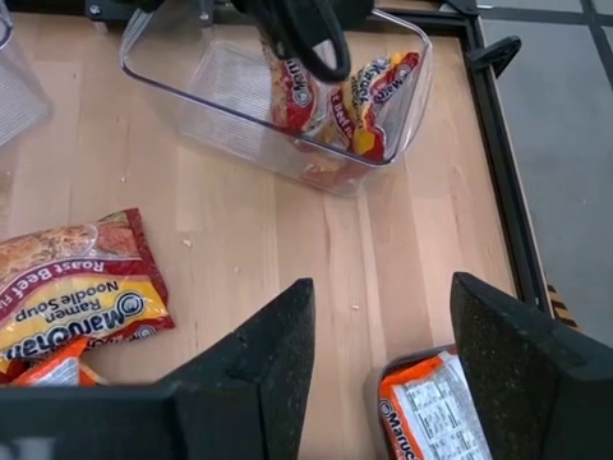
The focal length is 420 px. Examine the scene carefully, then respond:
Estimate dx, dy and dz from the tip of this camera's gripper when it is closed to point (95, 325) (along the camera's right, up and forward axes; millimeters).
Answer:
(-175, -52, 213)

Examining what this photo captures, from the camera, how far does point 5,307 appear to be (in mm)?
307

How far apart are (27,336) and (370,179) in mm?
318

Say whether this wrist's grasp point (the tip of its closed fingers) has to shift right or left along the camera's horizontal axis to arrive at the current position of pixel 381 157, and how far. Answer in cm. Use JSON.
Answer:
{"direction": "right", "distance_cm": 4.3}

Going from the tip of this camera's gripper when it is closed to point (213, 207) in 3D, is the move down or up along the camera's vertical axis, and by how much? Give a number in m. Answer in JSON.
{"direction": "up", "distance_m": 0.040}

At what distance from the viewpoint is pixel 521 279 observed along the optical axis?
1.318 ft

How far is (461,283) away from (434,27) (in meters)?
0.483

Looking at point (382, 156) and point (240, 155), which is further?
point (240, 155)

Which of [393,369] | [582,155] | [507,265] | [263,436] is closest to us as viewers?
[263,436]

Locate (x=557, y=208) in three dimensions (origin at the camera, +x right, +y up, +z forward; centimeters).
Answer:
(88.3, 7.4, 139.0)

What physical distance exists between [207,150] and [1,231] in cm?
19.1

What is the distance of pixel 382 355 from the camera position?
376 mm

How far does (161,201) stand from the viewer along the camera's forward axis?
40.5 centimetres

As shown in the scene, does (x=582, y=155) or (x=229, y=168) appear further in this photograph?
(x=582, y=155)

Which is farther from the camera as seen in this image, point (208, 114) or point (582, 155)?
point (582, 155)

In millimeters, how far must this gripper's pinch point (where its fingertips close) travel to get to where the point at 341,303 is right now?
285

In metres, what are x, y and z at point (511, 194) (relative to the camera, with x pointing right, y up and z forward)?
(0.220, 0.038, 0.429)

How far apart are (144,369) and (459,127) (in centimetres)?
40.1

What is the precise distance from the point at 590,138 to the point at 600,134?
53mm

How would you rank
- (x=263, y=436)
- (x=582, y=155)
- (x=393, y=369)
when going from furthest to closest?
1. (x=582, y=155)
2. (x=393, y=369)
3. (x=263, y=436)

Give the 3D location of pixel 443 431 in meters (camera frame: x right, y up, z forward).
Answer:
(0.098, -0.143, 0.288)

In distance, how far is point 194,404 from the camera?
42 millimetres

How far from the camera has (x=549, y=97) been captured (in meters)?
1.536

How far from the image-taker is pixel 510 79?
1547mm

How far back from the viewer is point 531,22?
1.647 metres

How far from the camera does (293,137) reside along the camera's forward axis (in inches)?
13.26

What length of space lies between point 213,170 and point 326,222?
123mm
